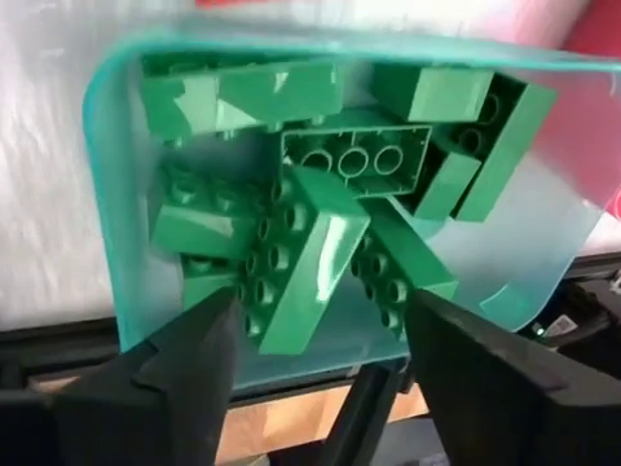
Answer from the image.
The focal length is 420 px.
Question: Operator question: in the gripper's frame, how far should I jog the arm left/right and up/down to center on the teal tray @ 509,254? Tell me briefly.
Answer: It's 10 cm to the right and 3 cm down.

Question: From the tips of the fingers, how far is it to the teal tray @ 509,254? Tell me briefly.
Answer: The teal tray is 14 cm away.

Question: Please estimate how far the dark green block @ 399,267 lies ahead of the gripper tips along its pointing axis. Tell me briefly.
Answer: Looks like 5 cm.

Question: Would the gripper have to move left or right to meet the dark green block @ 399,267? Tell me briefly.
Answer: Going by the photo, right.

